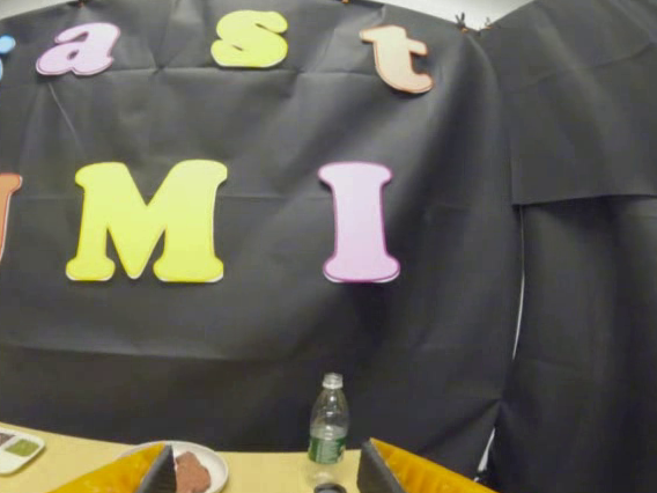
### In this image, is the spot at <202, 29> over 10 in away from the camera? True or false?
True.

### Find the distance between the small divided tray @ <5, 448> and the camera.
The depth is 381 mm.

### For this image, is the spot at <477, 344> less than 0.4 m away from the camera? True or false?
False.

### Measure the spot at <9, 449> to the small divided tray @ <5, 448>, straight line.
About 13 mm apart.

